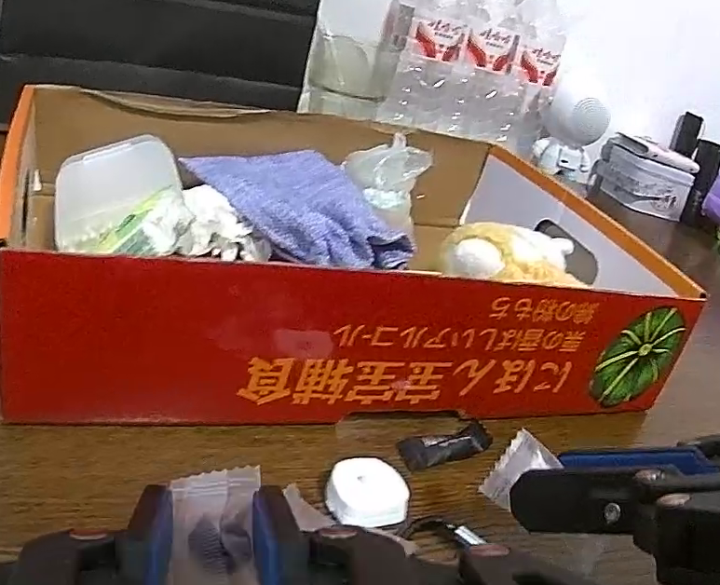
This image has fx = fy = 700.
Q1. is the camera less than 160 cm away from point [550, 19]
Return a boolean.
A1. true

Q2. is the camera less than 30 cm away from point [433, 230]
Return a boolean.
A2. false

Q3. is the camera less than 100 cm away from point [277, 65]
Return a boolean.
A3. true

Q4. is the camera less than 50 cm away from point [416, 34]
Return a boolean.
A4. false

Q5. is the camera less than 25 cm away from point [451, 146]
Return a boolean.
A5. false

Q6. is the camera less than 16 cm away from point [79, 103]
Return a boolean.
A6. false

